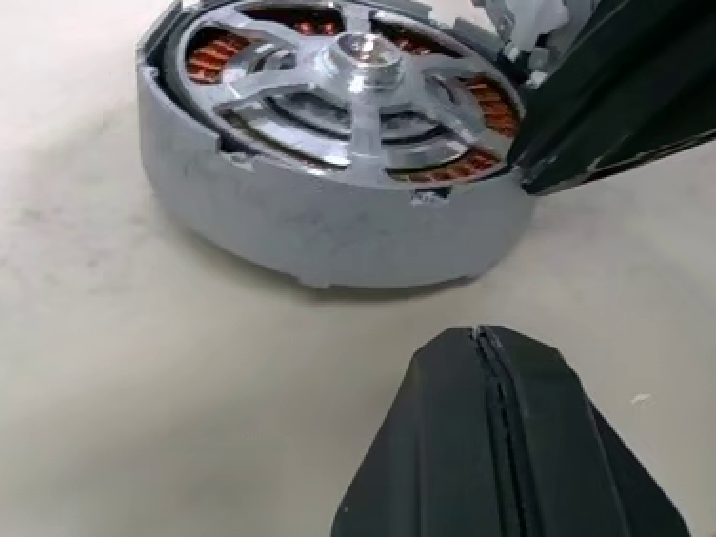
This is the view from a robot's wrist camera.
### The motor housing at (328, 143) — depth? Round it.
0.14 m.

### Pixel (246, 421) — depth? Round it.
0.14 m.

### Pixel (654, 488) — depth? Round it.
0.07 m.

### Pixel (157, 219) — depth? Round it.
0.18 m.

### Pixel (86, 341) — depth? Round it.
0.15 m.

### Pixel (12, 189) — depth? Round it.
0.19 m.

